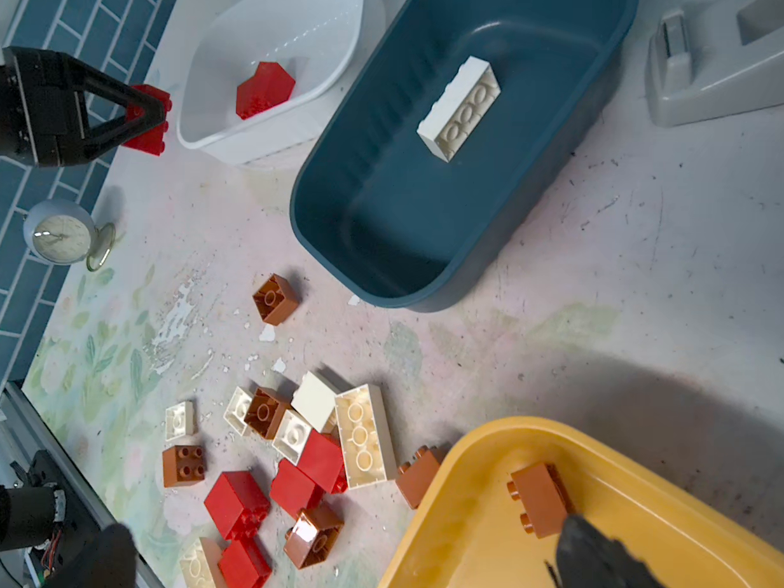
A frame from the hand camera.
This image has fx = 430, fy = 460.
Q: Which direction, left or right, is a sideways-moving arm going if it passes over the white lego at (469, 95) before the red lego at (236, 503)?
A: left
Q: In a horizontally flipped copy of this photo, which side would the white lego at (469, 95) be on compared with the red lego at (236, 503), right or left?
A: left
Q: If the photo were read like a map with north at the top, which of the white lego at (469, 95) or the red lego at (236, 503) would be further north?
A: the white lego
